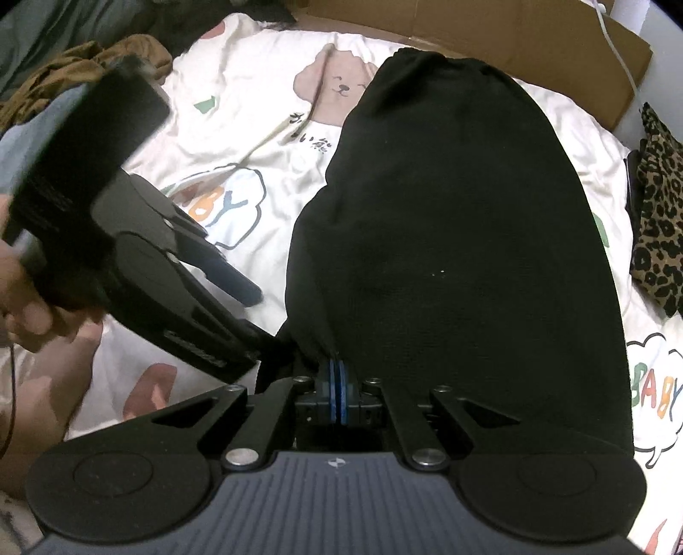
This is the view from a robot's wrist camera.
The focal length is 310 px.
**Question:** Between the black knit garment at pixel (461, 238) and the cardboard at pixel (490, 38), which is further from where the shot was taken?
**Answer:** cardboard

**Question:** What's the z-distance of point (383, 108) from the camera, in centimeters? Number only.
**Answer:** 30.3

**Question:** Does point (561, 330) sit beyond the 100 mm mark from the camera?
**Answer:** yes

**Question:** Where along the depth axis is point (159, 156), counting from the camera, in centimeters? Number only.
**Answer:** 32.9

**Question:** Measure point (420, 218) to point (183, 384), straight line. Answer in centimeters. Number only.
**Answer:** 24.0

